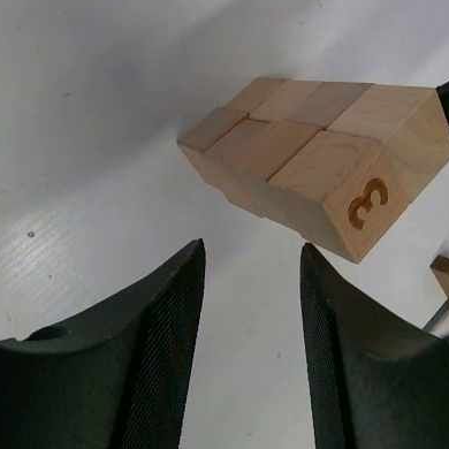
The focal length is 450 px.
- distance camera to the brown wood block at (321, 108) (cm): 18.0
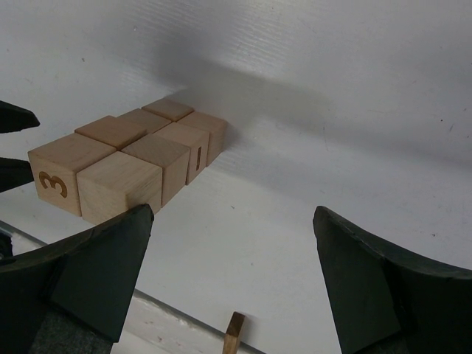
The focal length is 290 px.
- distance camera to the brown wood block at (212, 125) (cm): 21.8
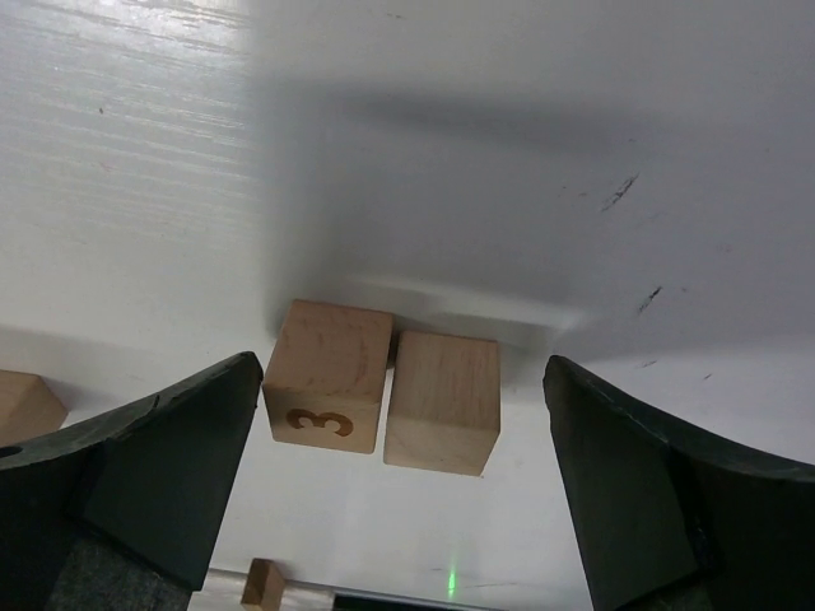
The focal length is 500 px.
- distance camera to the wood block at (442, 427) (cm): 12.7
